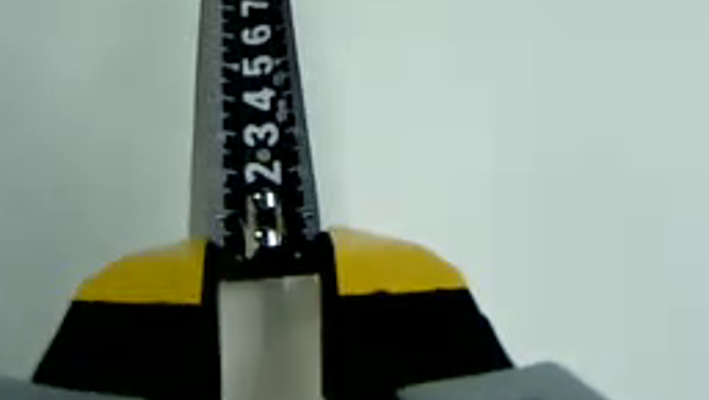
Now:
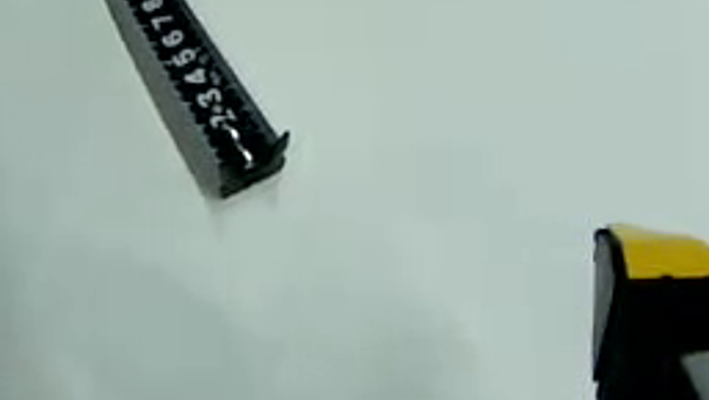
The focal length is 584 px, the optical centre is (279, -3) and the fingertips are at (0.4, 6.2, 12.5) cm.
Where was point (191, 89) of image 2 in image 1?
[244, 114]
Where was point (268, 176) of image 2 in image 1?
[272, 278]
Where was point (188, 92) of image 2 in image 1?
[238, 117]
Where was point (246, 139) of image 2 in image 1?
[280, 215]
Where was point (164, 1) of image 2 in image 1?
out of view
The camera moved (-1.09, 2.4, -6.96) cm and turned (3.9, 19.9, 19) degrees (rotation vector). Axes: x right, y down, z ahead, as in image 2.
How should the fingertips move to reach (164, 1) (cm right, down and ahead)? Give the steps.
Same point in image 1: out of view, so can't triangulate
Estimated depth ≈ 22.5 cm
Right of the camera = (x - centre x) × depth / focal length = (164 - 279) × 22.5 / 584 = -4.4 cm
Down from the camera = (y - centre y) × depth / focal length = (1 - (-3)) × 22.5 / 584 = 0.2 cm
Offset = (right, down, depth) - fingertips = (-4.4, 0.2, 22.5) - (0.4, 6.2, 12.5) = (-4.8, -6.0, 10.0) cm
Between the fingers? no
